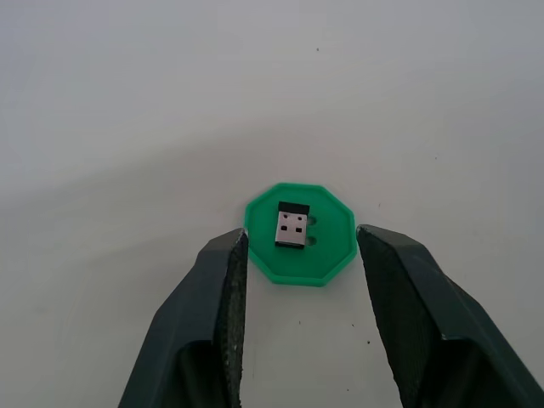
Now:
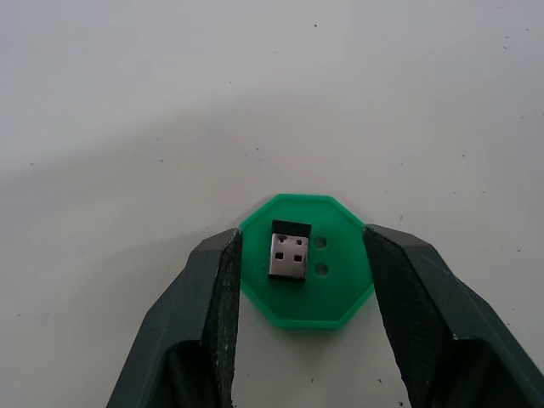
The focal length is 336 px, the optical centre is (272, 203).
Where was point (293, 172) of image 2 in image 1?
[293, 168]
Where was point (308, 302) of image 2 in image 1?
[301, 263]
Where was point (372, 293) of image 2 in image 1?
[352, 259]
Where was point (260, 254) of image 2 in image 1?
[263, 227]
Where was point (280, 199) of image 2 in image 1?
[280, 187]
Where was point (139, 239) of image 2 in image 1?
[168, 215]
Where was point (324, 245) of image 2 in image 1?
[314, 223]
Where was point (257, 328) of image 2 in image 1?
[259, 282]
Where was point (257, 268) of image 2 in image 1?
[261, 237]
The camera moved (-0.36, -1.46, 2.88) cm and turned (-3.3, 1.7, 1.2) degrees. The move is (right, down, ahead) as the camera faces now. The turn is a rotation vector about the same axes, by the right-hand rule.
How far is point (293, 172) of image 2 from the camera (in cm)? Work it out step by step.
In image 1: (293, 168)
Lens distortion: small
Without the rotation = (293, 168) rotated by (3.3, -1.7, -1.2) degrees = (282, 148)
Shift in y = 148 - 172 = -24 px
Pixels from centre = 148 - 203 = -55 px
Depth = (focal length * move down - pixels from centre * move ahead) / shift = (336 * (-1.46) - (-55) * 2.88) / (-24) = (-490.56 - (-158.4)) / (-24) = -332.16 / (-24) = 13.8 cm
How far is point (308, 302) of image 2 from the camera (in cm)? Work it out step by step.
In image 1: (301, 263)
Lens distortion: small
Without the rotation = (301, 263) rotated by (3.3, -1.7, -1.2) degrees = (292, 243)
Shift in y = 243 - 302 = -59 px
Pixels from centre = 243 - 203 = 40 px
Depth = (focal length * move down - pixels from centre * move ahead) / shift = (336 * (-1.46) - 40 * 2.88) / (-59) = (-490.56 - 115.2) / (-59) = -605.76 / (-59) = 10.3 cm
